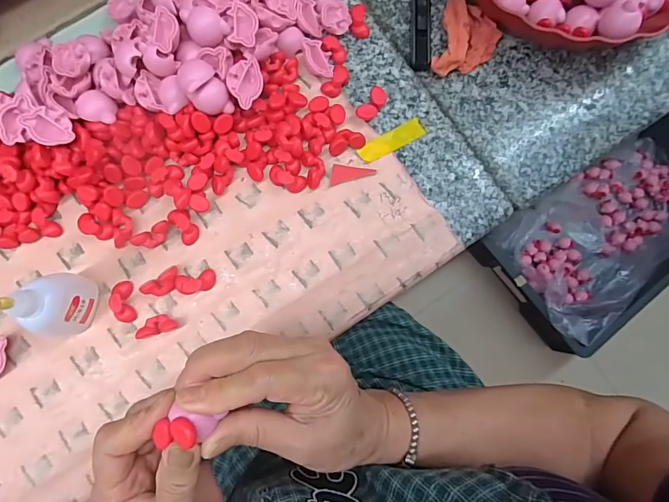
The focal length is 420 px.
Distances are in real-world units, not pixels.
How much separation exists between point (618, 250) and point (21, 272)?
1.26 m

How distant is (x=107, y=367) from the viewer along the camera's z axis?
0.32 meters

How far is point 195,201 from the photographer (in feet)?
1.06

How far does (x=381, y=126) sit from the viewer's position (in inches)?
14.20

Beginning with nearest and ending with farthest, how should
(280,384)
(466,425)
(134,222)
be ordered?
1. (280,384)
2. (466,425)
3. (134,222)

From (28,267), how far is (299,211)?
0.729 feet

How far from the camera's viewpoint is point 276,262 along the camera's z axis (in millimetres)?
334

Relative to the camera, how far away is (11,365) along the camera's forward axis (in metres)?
0.31

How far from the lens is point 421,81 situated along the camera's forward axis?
370mm

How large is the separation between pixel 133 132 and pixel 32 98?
0.08 metres

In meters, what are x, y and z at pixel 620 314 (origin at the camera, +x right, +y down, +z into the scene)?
(0.655, 0.143, 0.993)

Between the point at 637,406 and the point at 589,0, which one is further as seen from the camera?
the point at 589,0

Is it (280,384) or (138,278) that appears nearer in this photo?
(280,384)

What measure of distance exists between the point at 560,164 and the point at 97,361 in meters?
0.42

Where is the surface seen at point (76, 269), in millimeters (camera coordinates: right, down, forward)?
(-206, 14, 324)

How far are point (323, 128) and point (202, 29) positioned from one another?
120 millimetres

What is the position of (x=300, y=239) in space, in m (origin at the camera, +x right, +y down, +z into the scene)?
(-0.029, -0.010, 0.337)

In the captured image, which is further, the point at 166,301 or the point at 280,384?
the point at 166,301

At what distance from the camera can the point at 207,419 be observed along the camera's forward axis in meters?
0.24

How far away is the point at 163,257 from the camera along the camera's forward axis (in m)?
0.33

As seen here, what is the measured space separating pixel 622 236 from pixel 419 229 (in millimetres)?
1013

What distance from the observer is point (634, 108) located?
38.3cm

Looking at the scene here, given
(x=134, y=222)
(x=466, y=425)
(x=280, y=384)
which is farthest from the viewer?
(x=134, y=222)
